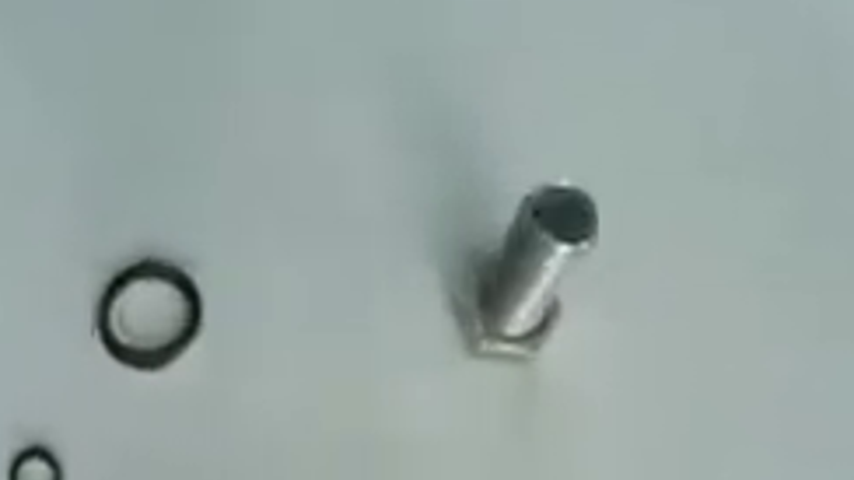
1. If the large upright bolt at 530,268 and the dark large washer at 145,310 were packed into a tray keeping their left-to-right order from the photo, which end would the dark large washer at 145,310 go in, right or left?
left
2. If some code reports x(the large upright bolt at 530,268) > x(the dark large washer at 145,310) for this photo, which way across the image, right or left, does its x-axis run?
right
